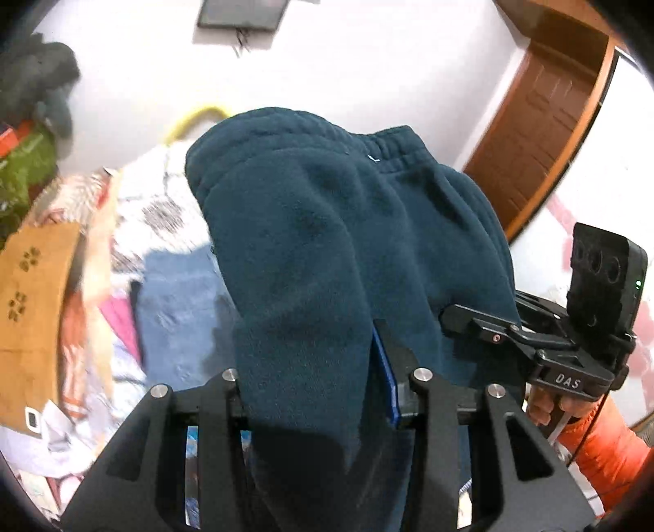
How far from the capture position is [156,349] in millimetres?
279

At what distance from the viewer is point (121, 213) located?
40.5 centimetres

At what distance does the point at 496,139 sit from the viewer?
163.3 cm

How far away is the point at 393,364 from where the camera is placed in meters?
0.084

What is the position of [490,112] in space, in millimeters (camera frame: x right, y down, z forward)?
(1462, -1362, 1602)

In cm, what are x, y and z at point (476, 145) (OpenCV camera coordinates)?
(136.5, -108.2, 183.1)

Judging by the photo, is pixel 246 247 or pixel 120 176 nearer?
pixel 246 247

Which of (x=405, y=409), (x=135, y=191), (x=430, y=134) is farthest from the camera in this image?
(x=430, y=134)

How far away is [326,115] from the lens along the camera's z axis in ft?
4.364

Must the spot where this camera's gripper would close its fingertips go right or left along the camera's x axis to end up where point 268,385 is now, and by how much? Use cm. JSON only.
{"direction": "left", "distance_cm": 1.9}

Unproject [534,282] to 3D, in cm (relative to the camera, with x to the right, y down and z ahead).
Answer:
(115.6, 10.5, 105.3)

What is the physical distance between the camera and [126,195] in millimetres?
430

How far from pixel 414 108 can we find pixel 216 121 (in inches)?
51.16

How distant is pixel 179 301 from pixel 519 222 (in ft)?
5.062

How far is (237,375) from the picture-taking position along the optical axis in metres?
0.077

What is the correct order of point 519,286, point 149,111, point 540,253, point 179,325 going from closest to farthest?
1. point 179,325
2. point 149,111
3. point 540,253
4. point 519,286

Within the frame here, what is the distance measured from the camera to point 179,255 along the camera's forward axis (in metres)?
0.395

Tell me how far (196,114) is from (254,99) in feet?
1.050

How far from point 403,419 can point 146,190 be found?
0.633m

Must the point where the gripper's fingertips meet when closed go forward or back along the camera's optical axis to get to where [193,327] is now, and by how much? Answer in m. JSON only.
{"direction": "forward", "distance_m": 0.190}

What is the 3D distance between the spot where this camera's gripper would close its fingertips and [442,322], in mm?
71

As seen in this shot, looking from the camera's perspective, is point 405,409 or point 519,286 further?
point 519,286

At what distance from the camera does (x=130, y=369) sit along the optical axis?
27.0 centimetres

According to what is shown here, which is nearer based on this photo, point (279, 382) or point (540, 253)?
point (279, 382)

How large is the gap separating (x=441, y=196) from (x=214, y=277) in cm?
35.8

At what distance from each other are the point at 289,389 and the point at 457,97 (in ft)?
7.098

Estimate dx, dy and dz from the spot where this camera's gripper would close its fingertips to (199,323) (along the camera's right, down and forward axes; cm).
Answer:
(-18.7, 5.3, 19.5)
